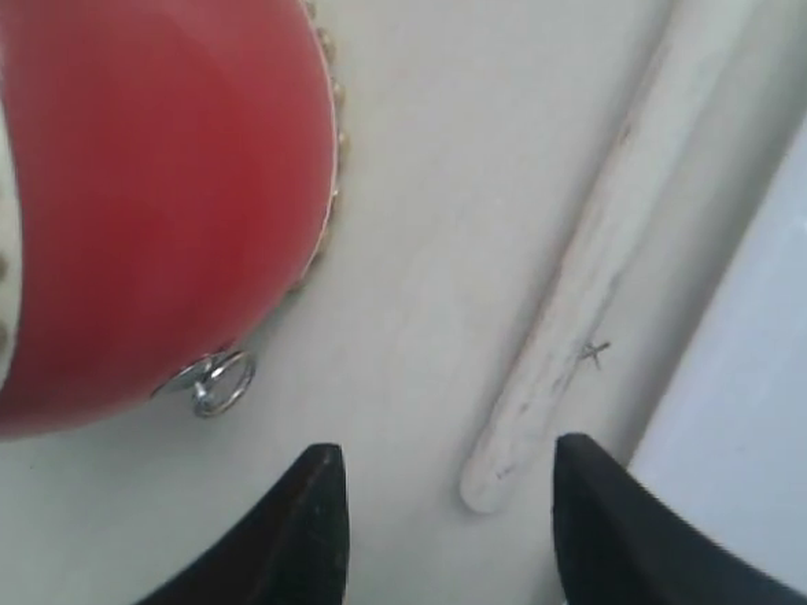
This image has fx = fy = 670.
the tray at (803,413) offset from the gripper tips along pointing direction (centimetres) = 2.7
wrist-cam vertical offset from the gripper axis to the drum at (139,206) (centimetres; positive means up) = +5.0
the drum at (139,206) horizontal offset from tool tip (centimetres; positive means left) = +4.9
TCP lateral offset to the tray at (803,413) (centimetres; positive means left) = -7.7
the drumstick at (577,303) from gripper fingertips (centimetres) = 6.2
sensor-to-drum at (139,206) distance (centimetres) = 10.9
